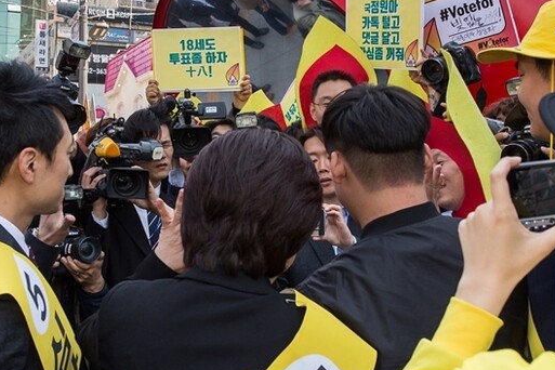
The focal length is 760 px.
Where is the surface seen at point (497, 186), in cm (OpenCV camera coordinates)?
(39, 0, 139)

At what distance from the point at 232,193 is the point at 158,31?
4225 mm

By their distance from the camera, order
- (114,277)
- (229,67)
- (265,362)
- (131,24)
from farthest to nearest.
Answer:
(131,24)
(229,67)
(114,277)
(265,362)

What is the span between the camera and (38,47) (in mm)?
26297

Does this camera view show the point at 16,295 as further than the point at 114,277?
No

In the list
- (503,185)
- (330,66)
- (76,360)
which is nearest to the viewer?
(503,185)

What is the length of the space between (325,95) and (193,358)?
299cm

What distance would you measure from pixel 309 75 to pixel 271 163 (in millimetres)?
3034

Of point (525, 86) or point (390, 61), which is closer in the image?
point (525, 86)

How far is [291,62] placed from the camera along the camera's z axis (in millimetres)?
6444

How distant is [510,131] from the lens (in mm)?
3373

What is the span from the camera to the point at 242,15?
21.3 ft

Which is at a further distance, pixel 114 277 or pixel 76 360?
pixel 114 277

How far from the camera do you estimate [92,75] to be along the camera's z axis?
3548cm

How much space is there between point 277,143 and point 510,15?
3302 mm

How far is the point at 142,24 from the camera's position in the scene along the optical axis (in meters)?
44.9

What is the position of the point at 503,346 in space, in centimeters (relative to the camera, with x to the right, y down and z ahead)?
(56, 40, 192)

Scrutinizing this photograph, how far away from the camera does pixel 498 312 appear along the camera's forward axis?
1301 mm

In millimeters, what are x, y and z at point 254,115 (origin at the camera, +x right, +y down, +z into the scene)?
(-118, -355, 3902)

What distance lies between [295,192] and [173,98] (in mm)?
2924

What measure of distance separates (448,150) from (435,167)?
0.76 metres

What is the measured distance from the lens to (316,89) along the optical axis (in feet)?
15.2

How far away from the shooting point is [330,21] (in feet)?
17.4
